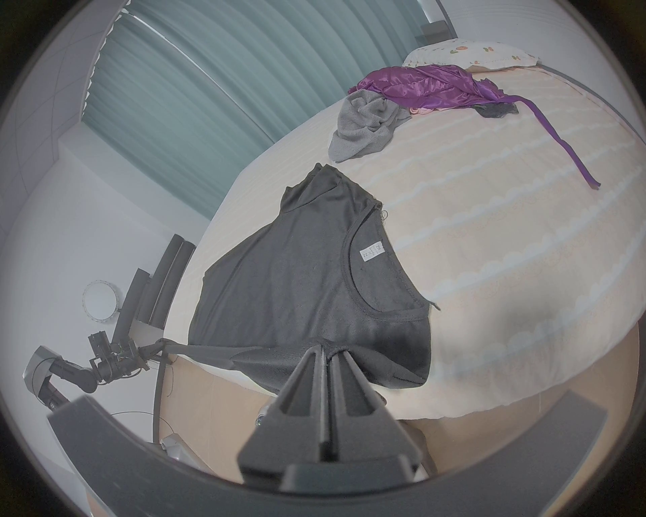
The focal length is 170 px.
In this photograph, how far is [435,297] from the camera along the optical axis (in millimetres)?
163

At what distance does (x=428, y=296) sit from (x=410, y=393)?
0.333 ft

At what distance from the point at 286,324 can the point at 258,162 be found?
3.863 feet

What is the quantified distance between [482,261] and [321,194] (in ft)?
0.986

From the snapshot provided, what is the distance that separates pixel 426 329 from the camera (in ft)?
0.484

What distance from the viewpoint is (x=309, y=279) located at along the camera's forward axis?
265 mm

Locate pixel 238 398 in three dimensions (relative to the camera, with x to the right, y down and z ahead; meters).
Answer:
(-0.470, 0.778, 0.752)

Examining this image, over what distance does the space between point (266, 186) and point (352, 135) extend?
42.7cm

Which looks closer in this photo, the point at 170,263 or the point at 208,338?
the point at 208,338

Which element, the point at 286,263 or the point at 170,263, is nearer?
the point at 286,263

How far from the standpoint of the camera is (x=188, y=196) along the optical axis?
1946mm

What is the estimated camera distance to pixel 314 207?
35.1 centimetres

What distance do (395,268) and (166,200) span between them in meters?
2.815

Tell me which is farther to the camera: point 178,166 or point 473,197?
point 178,166

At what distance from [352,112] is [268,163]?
686mm

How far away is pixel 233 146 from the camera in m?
1.474

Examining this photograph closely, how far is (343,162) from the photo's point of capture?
0.399m

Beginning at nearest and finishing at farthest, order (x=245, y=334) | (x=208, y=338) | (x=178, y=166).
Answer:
(x=245, y=334) → (x=208, y=338) → (x=178, y=166)

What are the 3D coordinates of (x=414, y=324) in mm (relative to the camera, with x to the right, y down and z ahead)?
(90, 65, 154)

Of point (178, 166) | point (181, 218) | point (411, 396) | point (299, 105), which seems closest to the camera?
point (411, 396)

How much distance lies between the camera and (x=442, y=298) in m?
0.157

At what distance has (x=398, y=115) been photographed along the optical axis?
1.138ft

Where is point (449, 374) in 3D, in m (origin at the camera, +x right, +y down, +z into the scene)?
(0.117, 0.108, 0.121)
